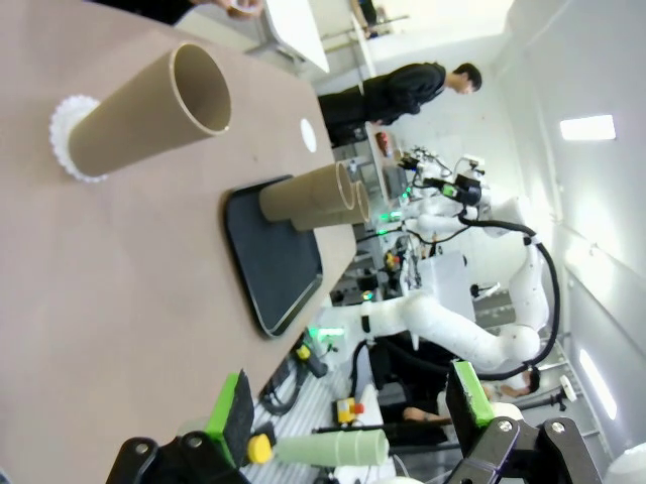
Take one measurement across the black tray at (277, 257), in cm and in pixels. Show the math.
True size ≈ 25.9 cm
Edges: (253, 186), (296, 315)
Apparent size = sqrt((296 - 253)^2 + (315 - 186)^2) = 136 px
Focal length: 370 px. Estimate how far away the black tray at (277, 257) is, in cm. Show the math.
Depth = focal length * true size / apparent size = 370 * 25.9 / 136 = 70.5 cm
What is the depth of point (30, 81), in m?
0.248
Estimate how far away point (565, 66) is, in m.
2.636
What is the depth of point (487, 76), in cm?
448.6
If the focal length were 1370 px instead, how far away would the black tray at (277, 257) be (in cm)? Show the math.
Depth = focal length * true size / apparent size = 1370 * 25.9 / 136 = 260.9 cm
